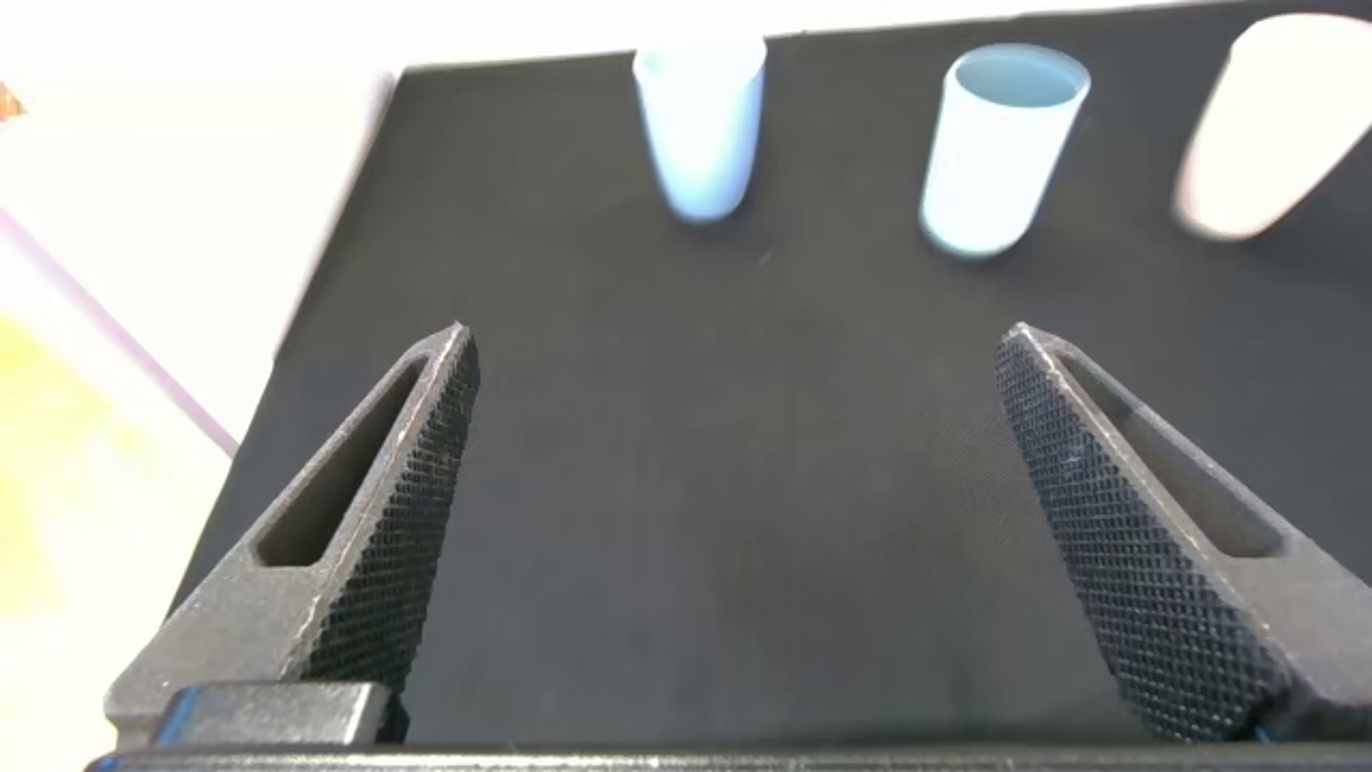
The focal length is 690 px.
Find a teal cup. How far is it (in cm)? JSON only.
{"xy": [997, 146], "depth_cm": 37.3}
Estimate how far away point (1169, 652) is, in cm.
7.9
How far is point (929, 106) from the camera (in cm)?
54.9
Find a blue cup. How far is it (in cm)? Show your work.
Position in the image: (702, 125)
Opposite edges: (697, 41), (716, 220)
Apparent size = √((716 − 697)² + (220 − 41)²) = 180 px
Physical size ≈ 11.4 cm
Depth = focal length × physical size / apparent size = 690 × 11.4 / 180 = 43.7 cm
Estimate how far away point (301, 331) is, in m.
0.454
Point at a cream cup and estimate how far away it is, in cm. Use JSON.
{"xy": [1270, 125], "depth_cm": 36.1}
